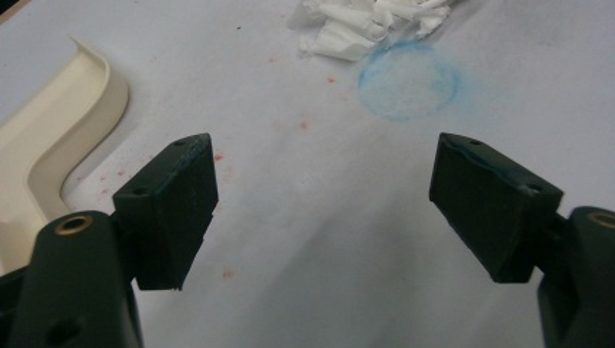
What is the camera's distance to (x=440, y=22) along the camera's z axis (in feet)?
0.51

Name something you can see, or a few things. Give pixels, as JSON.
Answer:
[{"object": "blue ring", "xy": [411, 79]}]

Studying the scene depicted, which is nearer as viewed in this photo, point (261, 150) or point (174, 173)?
point (174, 173)

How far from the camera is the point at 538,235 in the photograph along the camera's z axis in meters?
0.07

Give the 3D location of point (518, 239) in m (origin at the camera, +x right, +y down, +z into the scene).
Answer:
(0.048, 0.015, 0.072)

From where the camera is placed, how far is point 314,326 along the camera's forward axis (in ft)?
0.36

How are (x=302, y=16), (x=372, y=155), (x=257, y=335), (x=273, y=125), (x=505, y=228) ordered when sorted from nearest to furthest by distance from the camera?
1. (x=505, y=228)
2. (x=257, y=335)
3. (x=372, y=155)
4. (x=273, y=125)
5. (x=302, y=16)

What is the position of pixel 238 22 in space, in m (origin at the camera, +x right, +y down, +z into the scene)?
(-0.045, -0.099, 0.205)

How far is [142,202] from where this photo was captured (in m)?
0.07

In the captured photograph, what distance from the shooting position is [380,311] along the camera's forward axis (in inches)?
4.22

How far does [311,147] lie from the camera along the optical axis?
0.478 feet

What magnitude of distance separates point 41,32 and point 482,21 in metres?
0.35

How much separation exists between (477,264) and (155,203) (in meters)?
0.10

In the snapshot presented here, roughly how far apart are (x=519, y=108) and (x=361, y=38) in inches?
3.28

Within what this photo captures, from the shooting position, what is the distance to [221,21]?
0.21 metres

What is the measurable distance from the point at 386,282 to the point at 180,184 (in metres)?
0.08

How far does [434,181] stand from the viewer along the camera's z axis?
0.10 metres

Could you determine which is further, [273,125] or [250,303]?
[273,125]
